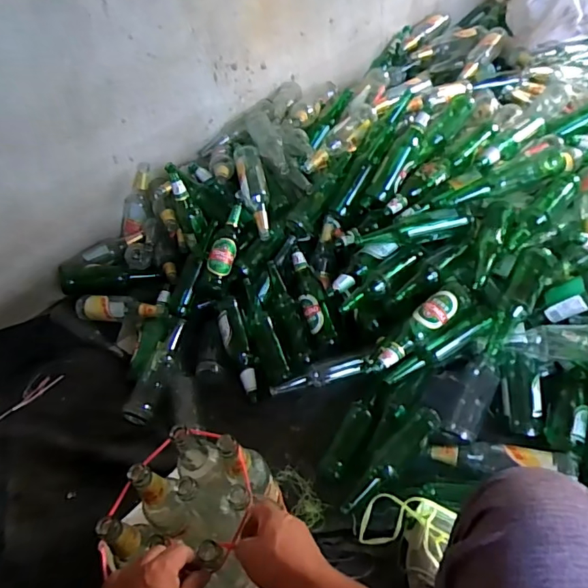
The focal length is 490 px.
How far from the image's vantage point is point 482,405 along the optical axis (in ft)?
3.231

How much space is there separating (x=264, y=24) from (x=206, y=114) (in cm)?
29.0

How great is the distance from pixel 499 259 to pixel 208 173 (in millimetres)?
742

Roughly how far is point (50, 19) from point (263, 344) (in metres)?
0.834

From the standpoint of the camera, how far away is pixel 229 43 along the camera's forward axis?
1.273 m

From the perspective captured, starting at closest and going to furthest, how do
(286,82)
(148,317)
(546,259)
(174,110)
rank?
(546,259) → (148,317) → (174,110) → (286,82)

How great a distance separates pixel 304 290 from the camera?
116.0cm

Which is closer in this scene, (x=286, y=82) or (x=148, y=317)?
(x=148, y=317)

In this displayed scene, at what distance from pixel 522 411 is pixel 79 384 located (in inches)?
37.77

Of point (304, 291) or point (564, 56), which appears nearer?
point (304, 291)

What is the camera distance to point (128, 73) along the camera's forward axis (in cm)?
114.7

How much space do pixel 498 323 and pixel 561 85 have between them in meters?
0.754

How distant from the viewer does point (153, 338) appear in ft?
3.698

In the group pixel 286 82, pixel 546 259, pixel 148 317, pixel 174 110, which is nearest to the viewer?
pixel 546 259

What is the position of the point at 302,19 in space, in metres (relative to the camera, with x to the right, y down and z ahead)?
(0.024, -0.788, 1.375)

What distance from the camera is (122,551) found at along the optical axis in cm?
59.8

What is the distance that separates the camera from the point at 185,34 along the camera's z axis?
118.4 centimetres

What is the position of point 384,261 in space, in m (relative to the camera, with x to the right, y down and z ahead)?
(0.201, -0.073, 1.108)

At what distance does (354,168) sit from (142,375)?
711 millimetres

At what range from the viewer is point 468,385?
1038 millimetres

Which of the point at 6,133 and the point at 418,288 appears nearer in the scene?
the point at 418,288

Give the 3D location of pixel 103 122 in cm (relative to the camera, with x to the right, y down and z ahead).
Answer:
(-47.2, -42.6, 116.3)

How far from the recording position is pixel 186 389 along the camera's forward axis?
1085 mm
